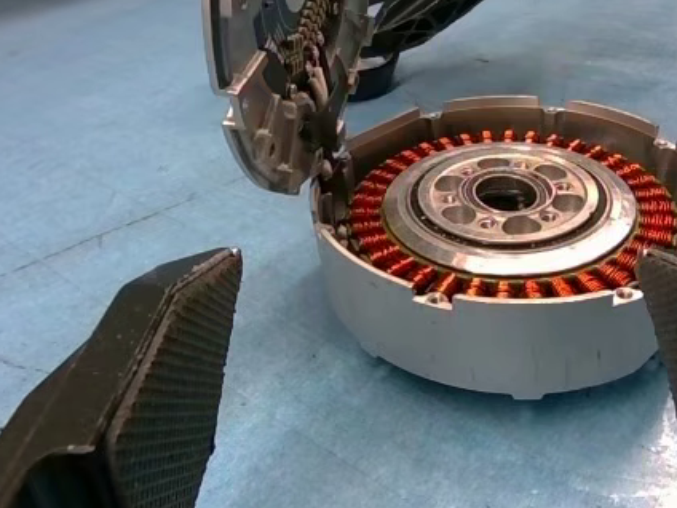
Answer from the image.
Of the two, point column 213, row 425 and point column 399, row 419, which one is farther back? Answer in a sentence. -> Between point column 399, row 419 and point column 213, row 425, the one that lies farther from the camera is point column 399, row 419.
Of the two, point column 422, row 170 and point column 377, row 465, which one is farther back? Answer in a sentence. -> Between point column 377, row 465 and point column 422, row 170, the one that lies farther from the camera is point column 422, row 170.
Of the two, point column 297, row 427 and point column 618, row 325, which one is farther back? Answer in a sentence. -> Between point column 618, row 325 and point column 297, row 427, the one that lies farther from the camera is point column 297, row 427.
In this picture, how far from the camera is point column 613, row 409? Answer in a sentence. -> The distance between the camera and point column 613, row 409 comes out to 0.127 metres.
